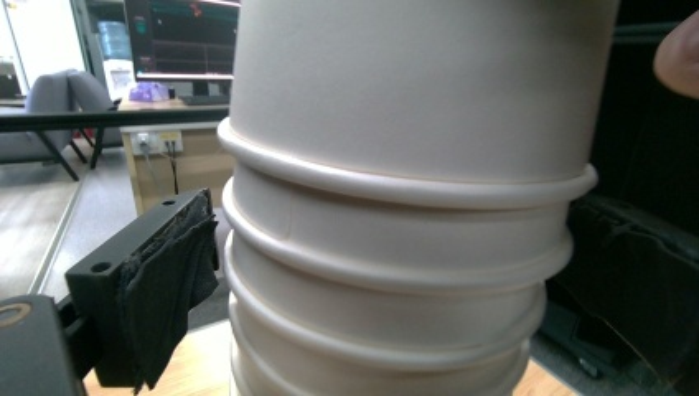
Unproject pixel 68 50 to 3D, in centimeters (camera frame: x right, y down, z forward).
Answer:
(-274.3, -144.4, 346.8)

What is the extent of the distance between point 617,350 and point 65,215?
274.8cm

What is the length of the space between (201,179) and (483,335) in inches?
60.63

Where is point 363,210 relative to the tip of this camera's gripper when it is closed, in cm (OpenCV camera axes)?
(-0.8, -0.6, -6.4)

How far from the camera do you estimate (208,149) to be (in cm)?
143.6

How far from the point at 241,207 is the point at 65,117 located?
1079mm

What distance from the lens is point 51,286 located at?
4.989 ft

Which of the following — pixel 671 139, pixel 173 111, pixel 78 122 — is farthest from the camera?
pixel 173 111

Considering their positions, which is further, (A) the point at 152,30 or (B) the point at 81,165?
(B) the point at 81,165

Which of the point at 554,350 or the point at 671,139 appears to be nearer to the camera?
the point at 671,139

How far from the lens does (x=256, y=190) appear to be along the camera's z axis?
0.058m

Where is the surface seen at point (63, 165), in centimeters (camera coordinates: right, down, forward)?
(-212.8, -24.1, 264.3)

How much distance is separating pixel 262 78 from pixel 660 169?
1068 millimetres

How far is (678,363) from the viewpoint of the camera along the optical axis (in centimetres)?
6.6

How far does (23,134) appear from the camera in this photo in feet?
7.975

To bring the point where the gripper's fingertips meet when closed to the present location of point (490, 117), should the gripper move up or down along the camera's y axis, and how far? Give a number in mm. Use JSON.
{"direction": "up", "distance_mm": 18}

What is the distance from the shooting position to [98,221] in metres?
2.069

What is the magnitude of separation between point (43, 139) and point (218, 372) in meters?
3.015

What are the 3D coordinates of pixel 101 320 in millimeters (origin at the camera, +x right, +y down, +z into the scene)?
(-44, 22, 63)

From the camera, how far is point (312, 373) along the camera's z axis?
0.061 metres

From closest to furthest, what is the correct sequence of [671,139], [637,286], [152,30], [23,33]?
[637,286] < [671,139] < [152,30] < [23,33]

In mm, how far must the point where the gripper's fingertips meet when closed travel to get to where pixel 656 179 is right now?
1014

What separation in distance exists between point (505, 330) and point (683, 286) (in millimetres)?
35

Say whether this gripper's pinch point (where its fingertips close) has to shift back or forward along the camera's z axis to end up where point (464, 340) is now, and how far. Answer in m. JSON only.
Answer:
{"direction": "back", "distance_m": 0.056}

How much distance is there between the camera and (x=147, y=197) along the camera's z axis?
1.384 metres

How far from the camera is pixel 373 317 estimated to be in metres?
0.054

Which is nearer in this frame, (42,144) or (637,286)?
(637,286)
